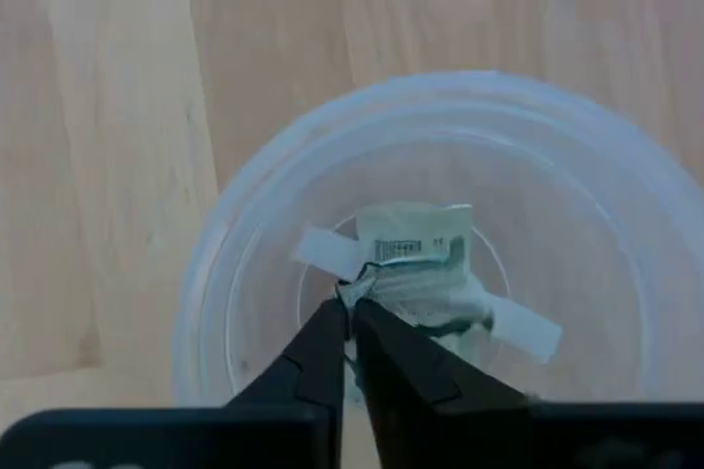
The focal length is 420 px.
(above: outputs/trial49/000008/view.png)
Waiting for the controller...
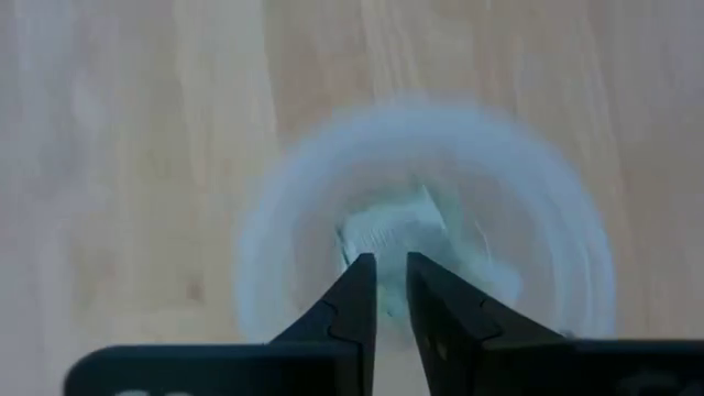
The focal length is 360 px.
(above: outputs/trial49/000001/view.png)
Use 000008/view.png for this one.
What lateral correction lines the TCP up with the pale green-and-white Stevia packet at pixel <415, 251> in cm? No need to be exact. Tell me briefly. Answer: 2 centimeters right.
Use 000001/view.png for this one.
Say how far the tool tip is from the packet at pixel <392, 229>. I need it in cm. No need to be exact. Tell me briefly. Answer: The gap is 4 centimeters.
